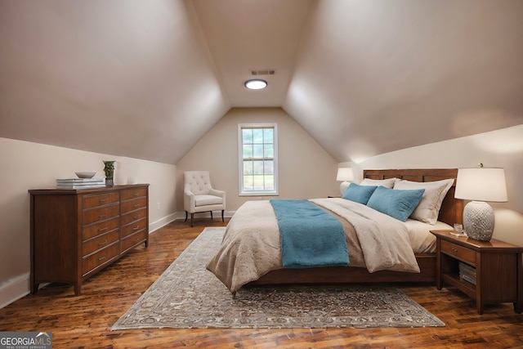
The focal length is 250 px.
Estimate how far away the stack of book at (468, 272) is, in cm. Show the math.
Edges: (459, 262), (475, 285)
True size: about 22.1 cm
Size in the image = sqrt((475 - 459)^2 + (285 - 262)^2) = 28 px
Distance from the camera = focal length * true size / size in the image = 250 * 22.1 / 28 = 197.3 cm
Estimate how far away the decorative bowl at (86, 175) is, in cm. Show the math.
Edges: (75, 174), (96, 174)
True size: about 20.0 cm
Size in the image = 96 - 75 = 21 px
Distance from the camera = focal length * true size / size in the image = 250 * 20.0 / 21 = 238.1 cm
